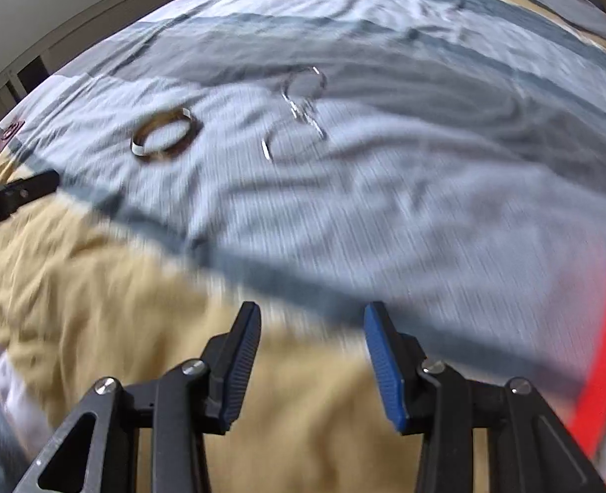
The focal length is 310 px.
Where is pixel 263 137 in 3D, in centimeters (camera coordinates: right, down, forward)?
(-3.6, -9.5, 25.5)

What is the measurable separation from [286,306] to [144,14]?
1.66 m

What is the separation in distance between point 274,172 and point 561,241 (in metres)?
0.24

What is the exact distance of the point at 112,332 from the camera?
0.565ft

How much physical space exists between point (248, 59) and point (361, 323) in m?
0.35

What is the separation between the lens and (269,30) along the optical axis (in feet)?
1.31

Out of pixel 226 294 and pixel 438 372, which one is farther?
pixel 226 294

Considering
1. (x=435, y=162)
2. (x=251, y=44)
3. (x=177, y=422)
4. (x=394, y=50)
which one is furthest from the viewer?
(x=251, y=44)

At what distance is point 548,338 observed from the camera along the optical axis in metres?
0.15

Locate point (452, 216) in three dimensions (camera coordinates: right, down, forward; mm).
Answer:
(108, -21, 202)

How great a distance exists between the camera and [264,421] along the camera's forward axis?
0.14 m

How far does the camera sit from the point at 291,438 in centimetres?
13.6

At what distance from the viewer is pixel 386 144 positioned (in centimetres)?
24.0

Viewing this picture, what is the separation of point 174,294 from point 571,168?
0.38 m

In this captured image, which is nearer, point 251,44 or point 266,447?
point 266,447

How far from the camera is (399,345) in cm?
9.4

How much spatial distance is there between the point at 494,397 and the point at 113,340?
0.682 ft

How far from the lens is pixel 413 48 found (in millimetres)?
344

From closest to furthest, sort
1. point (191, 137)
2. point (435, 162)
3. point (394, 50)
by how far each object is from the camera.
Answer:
point (435, 162) < point (191, 137) < point (394, 50)

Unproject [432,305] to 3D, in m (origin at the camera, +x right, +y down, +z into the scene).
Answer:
(0.078, 0.036, 0.170)

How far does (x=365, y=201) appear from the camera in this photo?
21.3 centimetres

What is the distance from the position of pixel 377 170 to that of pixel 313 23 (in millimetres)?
360

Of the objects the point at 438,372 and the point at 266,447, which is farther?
the point at 266,447
